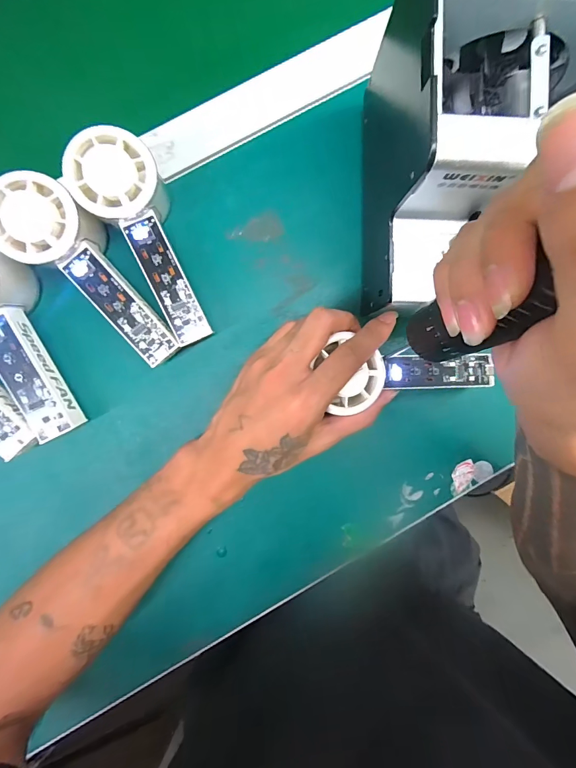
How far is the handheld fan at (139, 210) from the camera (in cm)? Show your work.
Endpoints: (72, 137), (213, 332)
Physical size ≈ 18.2 cm
Size in pixels = √((213 − 72)² + (332 − 137)²) = 241 px
Focal length ≈ 370 px
Depth = focal length × physical size / size in pixels = 370 × 18.2 / 241 = 27.9 cm
